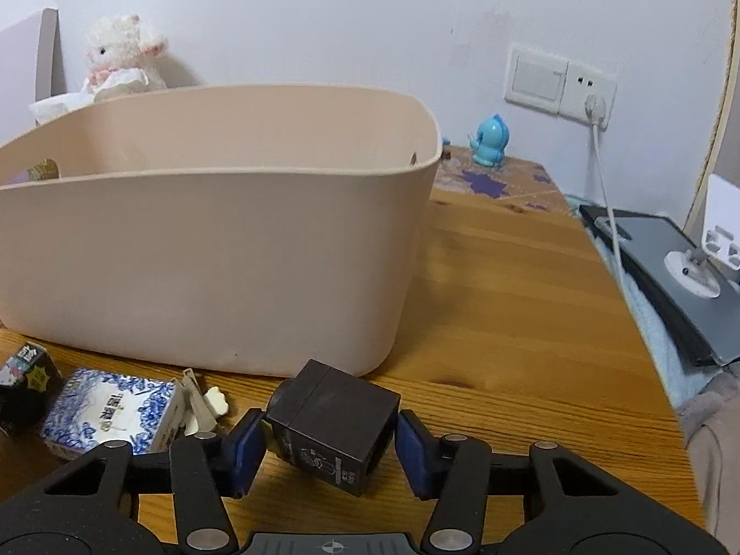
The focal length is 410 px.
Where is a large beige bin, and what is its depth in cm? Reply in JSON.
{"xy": [203, 268], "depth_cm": 15.8}
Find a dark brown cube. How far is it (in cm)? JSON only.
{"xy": [335, 426], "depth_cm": 12.6}
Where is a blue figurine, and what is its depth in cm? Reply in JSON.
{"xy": [489, 142], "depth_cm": 47.9}
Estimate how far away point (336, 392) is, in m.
0.136
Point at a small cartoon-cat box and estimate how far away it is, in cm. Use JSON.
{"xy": [26, 371], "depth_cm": 17.6}
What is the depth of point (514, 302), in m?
0.276
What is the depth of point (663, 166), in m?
0.480
